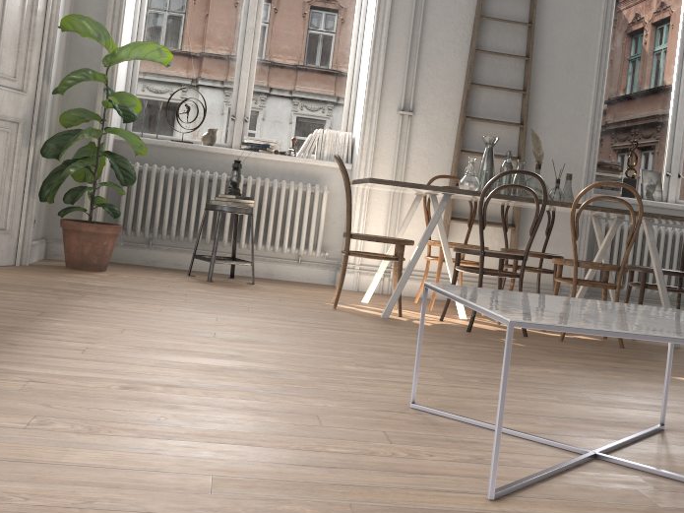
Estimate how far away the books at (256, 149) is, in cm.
670.7
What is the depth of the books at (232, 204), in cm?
613.5
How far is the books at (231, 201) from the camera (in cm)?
614.0
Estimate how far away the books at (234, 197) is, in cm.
614.1
